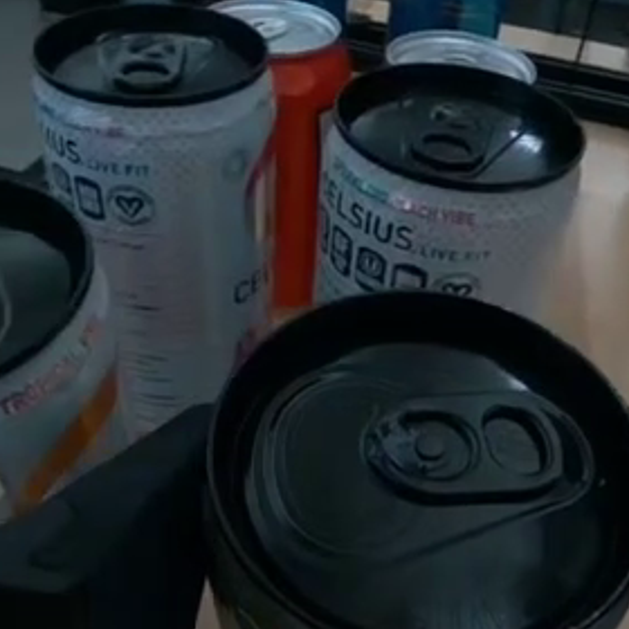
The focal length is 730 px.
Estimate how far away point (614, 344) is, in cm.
40.8
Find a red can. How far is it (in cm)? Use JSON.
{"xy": [299, 30], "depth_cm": 27.0}
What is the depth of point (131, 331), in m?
0.189
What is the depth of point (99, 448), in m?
0.114
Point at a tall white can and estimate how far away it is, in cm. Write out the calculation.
Location: (454, 149)
Opposite edges: (322, 178), (573, 196)
Size in pixels = √((573 - 322)² + (196 - 178)²) = 252 px
Real size ≈ 5.2 cm
Distance = focal length · real size / size in pixels = 730 · 5.2 / 252 = 15.1 cm
